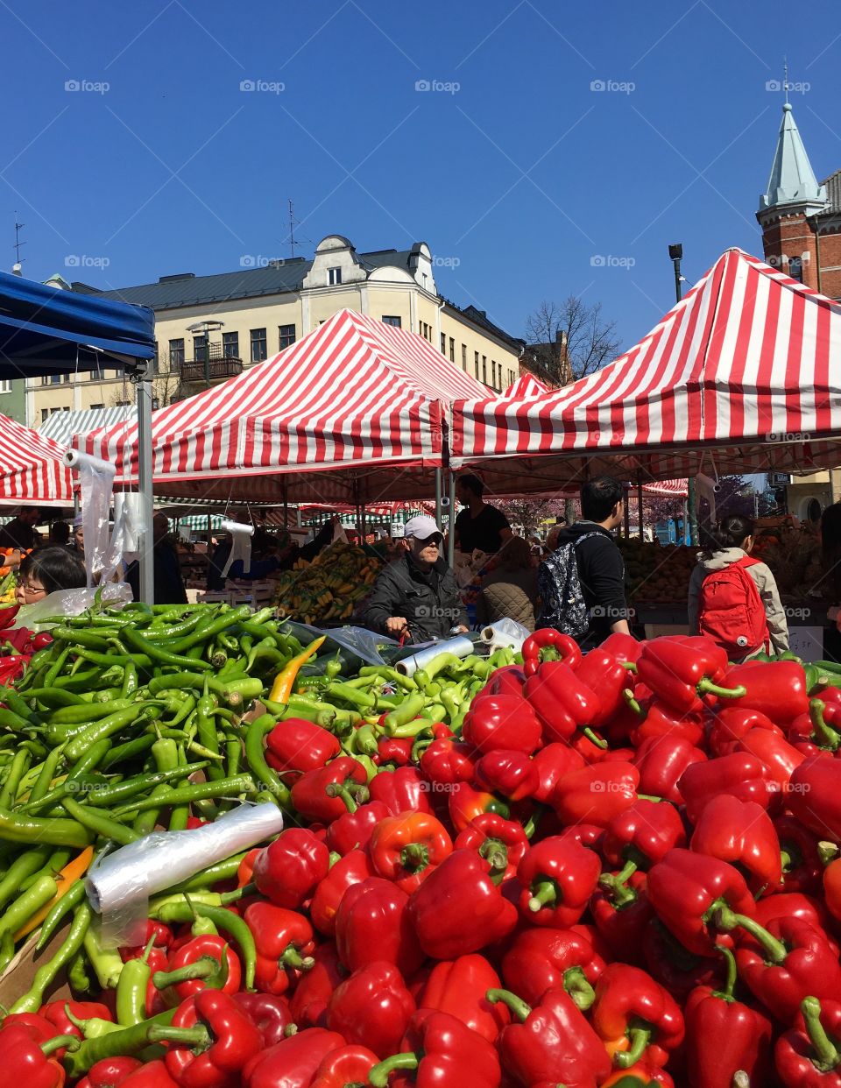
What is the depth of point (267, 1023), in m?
1.988
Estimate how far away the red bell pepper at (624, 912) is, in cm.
188.2
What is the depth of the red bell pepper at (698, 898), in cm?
167.1
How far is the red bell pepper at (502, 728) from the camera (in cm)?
247.7
